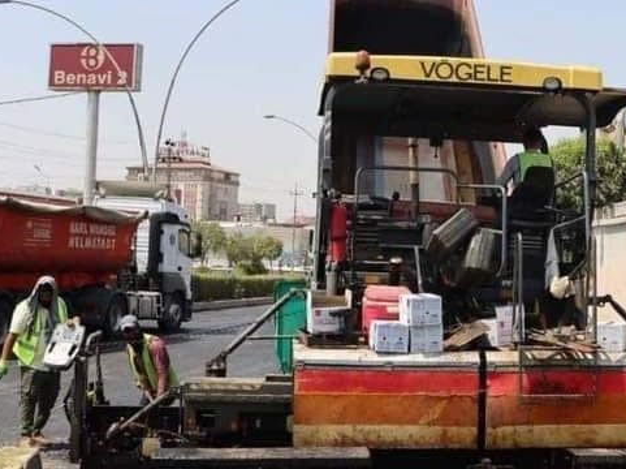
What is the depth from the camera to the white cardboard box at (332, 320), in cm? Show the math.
Opposite edges: (308, 321), (349, 321)
Actual size across the line of sight ~ 25.4 cm
Size in pixels = 349 - 308 = 41 px
Focal length ~ 1180 px
Distance from the camera = focal length * actual size / size in pixels = 1180 * 25.4 / 41 = 731.0 cm
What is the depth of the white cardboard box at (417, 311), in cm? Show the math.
Opposite edges: (398, 309), (442, 310)
Actual size across the line of sight ~ 27.2 cm
Size in pixels = sqrt((442 - 398)**2 + (310 - 309)**2) = 44 px
Distance from the camera = focal length * actual size / size in pixels = 1180 * 27.2 / 44 = 729.5 cm
